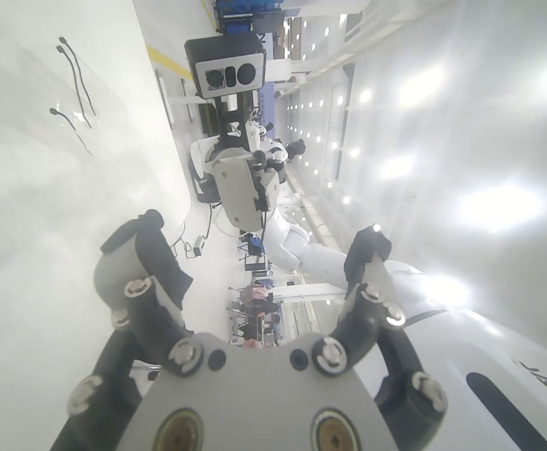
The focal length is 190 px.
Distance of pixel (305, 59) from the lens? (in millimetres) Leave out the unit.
5830
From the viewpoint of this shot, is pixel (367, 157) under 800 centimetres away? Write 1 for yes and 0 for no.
1
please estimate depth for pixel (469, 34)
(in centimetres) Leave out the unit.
306.9
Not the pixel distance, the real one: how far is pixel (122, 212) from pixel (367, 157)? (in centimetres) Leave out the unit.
562.8
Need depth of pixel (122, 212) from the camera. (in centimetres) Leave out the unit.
32.6
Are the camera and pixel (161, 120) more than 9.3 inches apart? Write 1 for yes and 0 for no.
1
